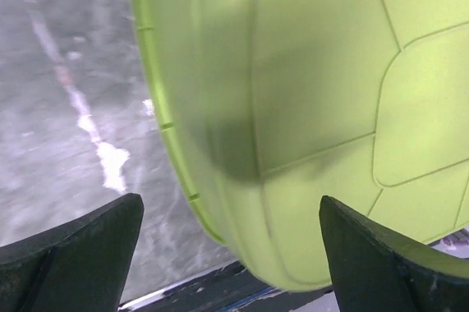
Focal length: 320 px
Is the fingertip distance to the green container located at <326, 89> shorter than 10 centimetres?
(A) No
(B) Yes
(B)
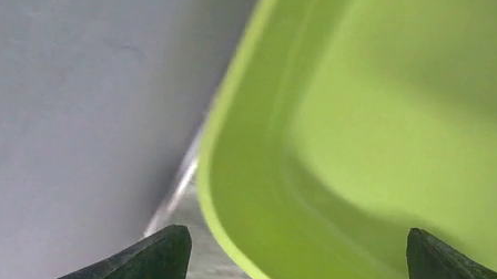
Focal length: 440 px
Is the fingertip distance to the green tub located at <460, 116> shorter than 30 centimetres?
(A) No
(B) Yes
(B)
